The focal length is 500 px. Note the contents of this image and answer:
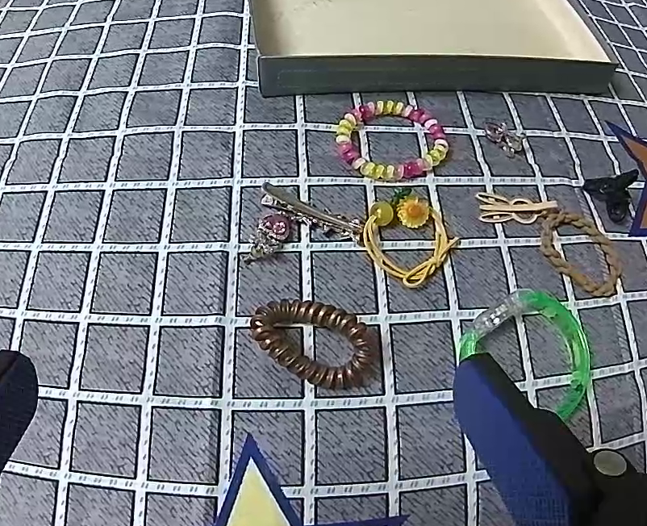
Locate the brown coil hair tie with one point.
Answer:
(312, 343)

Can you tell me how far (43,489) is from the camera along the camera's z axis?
199 mm

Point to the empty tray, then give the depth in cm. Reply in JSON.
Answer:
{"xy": [432, 77], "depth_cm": 32.6}

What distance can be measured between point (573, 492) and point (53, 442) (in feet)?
0.75

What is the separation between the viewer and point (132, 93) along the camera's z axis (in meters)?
0.32

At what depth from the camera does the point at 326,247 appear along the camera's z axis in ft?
0.90

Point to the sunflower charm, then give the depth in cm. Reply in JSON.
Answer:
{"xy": [407, 238], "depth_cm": 28.2}

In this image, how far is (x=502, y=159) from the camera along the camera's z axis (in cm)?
31.5

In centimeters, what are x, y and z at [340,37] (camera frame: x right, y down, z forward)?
(1.7, -17.1, 35.4)

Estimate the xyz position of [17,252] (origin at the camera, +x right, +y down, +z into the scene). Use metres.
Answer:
(-0.179, -0.003, 0.254)

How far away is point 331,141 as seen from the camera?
0.31 meters

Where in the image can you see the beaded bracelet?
(391, 145)

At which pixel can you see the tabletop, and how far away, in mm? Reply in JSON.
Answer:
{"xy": [77, 145], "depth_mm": 292}

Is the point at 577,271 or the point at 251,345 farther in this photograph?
the point at 577,271

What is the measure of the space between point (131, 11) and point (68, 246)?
232mm

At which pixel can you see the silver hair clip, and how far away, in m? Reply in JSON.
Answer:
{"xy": [302, 218], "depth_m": 0.281}

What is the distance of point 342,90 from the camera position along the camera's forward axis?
12.86 inches

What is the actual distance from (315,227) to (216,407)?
11.3cm

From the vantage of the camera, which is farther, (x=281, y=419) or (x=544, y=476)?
(x=281, y=419)

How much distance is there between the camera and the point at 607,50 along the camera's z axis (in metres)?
0.34

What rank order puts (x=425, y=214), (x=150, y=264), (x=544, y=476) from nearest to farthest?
(x=544, y=476) → (x=150, y=264) → (x=425, y=214)

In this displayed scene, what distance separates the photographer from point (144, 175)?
28.6 centimetres

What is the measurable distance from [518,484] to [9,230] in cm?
29.5
